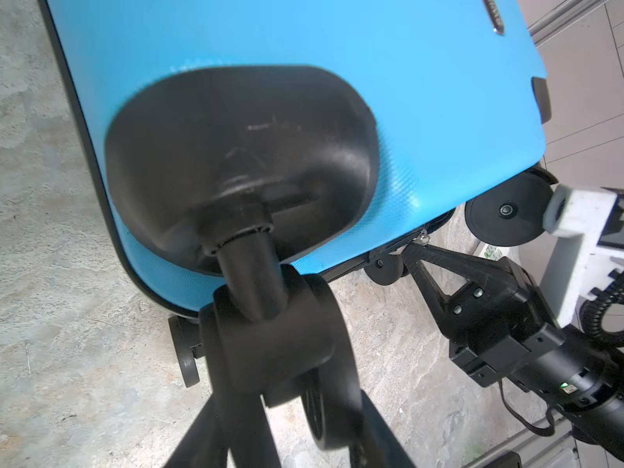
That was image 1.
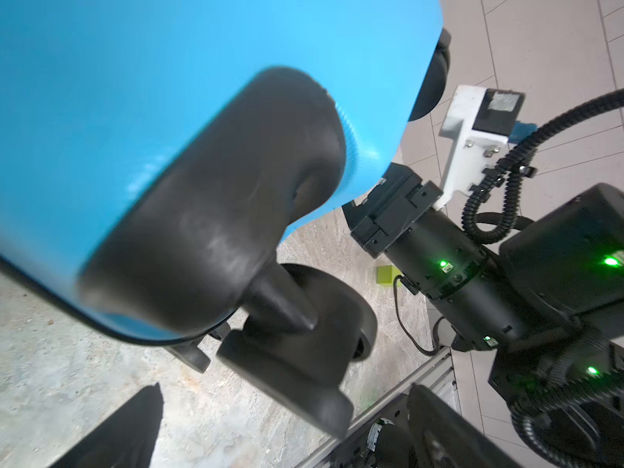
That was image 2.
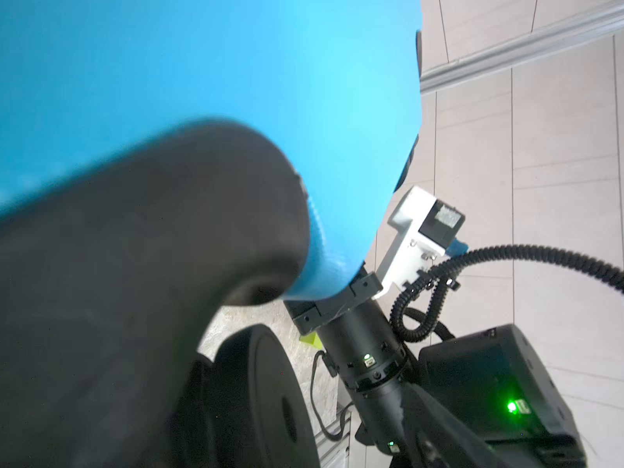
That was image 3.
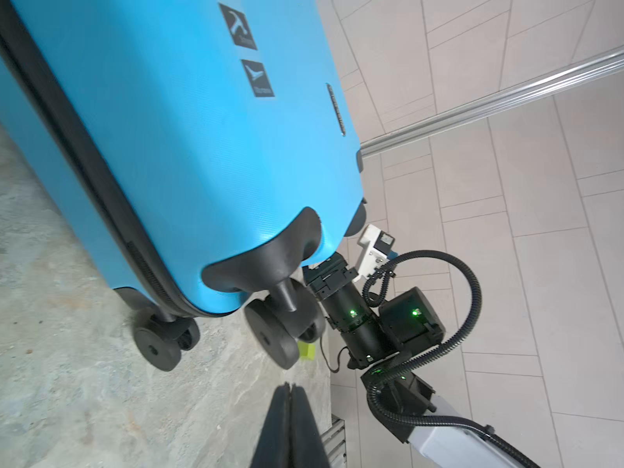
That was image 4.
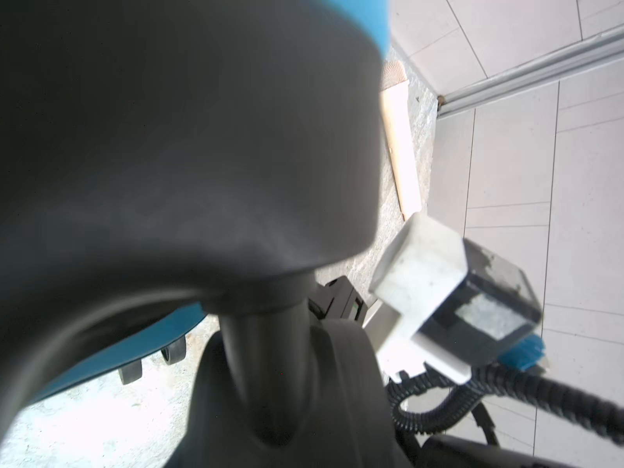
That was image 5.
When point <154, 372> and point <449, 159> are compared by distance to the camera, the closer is point <154, 372>.
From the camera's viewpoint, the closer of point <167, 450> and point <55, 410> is point <55, 410>.
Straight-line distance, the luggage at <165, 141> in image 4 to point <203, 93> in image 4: 1.1 inches.
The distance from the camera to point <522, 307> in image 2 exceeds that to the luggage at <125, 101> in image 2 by 6.2 inches.
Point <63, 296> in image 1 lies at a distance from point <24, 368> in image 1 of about 2.2 inches.
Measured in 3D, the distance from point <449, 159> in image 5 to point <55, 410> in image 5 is 28.6 inches.
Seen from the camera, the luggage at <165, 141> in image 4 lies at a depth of 4.9 inches.
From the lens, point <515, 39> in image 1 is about 6.6 inches away.
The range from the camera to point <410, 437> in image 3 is 3.0 inches.
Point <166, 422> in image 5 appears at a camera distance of 8.4 inches.
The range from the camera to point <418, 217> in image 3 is 9.4 inches.
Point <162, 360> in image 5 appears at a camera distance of 8.3 inches.
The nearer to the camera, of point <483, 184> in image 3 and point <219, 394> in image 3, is point <219, 394> in image 3.
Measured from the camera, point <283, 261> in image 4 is 6.1 inches away.
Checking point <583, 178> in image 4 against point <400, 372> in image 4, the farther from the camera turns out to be point <583, 178> in image 4.
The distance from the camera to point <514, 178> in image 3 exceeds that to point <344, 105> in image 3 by 19.4 inches.
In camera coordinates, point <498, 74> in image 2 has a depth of 22.8 inches.
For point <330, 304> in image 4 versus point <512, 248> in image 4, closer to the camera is point <330, 304> in image 4.
